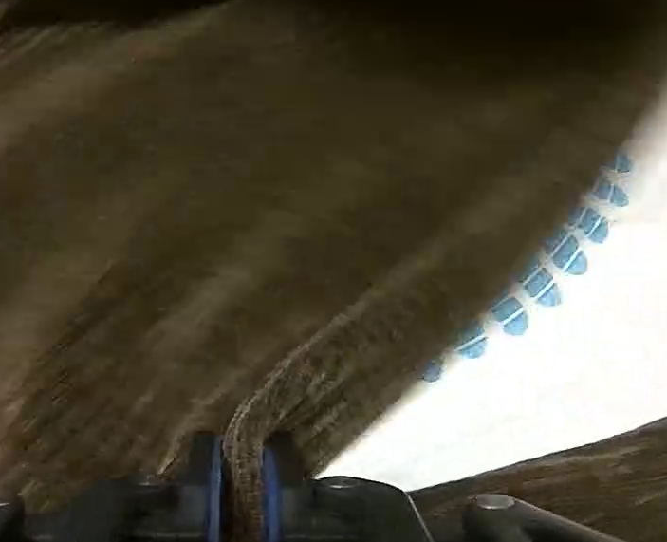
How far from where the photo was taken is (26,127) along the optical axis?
195 mm

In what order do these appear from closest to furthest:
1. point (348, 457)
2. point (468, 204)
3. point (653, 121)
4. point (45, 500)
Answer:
point (45, 500) < point (348, 457) < point (468, 204) < point (653, 121)

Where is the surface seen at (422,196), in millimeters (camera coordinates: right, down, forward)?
(25, -21, 194)

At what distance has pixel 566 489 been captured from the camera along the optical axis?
165mm

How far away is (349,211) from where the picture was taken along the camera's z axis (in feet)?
0.619

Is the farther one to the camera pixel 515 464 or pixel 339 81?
pixel 339 81

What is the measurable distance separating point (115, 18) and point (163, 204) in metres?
0.082

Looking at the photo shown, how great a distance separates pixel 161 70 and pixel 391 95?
0.071m

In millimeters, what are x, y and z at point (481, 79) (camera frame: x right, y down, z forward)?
(48, -61, 216)

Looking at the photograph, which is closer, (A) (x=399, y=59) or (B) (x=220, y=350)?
(B) (x=220, y=350)

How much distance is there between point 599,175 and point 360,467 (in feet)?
0.396

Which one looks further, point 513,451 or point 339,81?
point 339,81

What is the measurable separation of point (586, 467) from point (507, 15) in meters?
0.147

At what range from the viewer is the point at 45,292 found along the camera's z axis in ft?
0.564

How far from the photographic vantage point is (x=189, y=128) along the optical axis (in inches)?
7.82

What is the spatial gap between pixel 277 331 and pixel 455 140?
81mm

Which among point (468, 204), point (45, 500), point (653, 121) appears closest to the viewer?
point (45, 500)

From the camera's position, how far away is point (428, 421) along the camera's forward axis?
17.7cm

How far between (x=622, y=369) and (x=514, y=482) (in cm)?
5.2

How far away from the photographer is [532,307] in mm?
196

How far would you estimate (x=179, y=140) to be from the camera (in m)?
0.197

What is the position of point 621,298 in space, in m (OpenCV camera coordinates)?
(0.088, 0.008, 0.203)

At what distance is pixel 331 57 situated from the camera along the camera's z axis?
214mm
